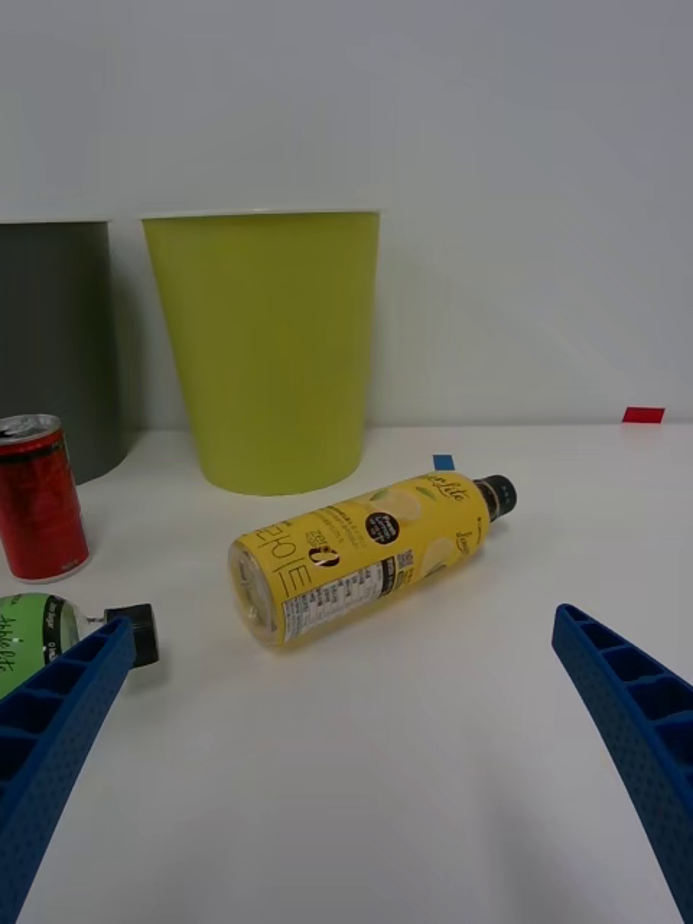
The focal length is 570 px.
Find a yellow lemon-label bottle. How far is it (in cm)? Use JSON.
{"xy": [285, 582], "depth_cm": 29.3}
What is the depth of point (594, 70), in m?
0.503
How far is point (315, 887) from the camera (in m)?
0.206
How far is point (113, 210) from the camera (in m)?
0.551
